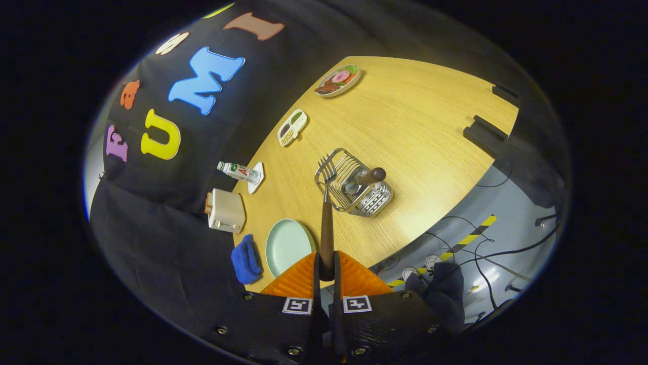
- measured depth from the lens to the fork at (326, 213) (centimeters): 16.8
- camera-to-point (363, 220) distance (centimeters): 29.2
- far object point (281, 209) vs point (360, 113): point (281, 209)
